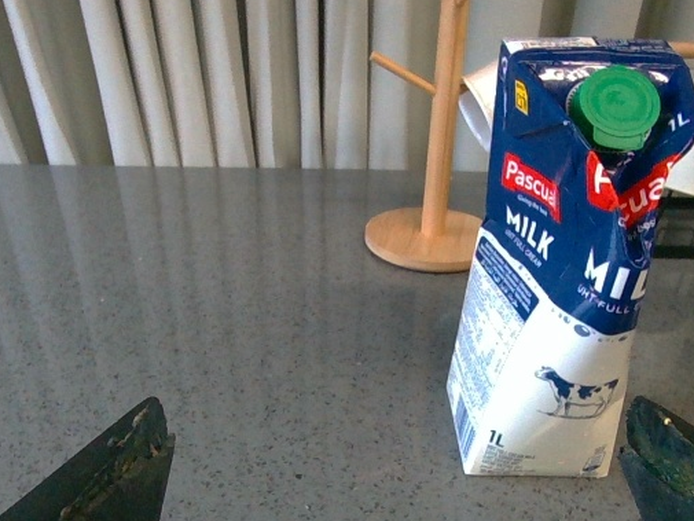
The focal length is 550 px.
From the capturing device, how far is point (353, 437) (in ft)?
0.976

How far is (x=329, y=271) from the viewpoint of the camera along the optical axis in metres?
0.481

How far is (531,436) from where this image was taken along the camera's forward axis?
0.242 metres

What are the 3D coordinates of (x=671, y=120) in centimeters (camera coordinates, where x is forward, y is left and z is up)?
(19.8, -11.5, 5.0)

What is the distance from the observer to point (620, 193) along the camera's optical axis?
19.0 centimetres

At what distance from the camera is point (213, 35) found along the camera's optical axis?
66.0 cm

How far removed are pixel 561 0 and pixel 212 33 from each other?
1.361 ft

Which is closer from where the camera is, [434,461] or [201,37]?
[434,461]

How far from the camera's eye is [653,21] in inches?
26.62

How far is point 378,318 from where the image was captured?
16.23 inches

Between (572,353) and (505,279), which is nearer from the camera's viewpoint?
(572,353)

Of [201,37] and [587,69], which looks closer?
[587,69]

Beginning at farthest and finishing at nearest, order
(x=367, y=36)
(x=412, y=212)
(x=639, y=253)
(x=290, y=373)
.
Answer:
(x=367, y=36) → (x=412, y=212) → (x=290, y=373) → (x=639, y=253)

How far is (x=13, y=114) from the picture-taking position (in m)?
0.737

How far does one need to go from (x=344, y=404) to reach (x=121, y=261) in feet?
0.907

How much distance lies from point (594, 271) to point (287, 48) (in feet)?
1.877

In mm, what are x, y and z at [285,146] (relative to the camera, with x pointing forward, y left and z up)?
(741, 83, 152)

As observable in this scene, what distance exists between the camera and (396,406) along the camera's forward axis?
32.3 cm

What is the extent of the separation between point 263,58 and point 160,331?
40.8 cm

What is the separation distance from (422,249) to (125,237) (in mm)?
292

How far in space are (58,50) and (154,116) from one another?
0.142m

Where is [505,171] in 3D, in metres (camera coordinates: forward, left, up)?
(0.242, -0.069, 0.039)

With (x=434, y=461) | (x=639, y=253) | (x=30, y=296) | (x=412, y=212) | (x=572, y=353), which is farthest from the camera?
(x=412, y=212)
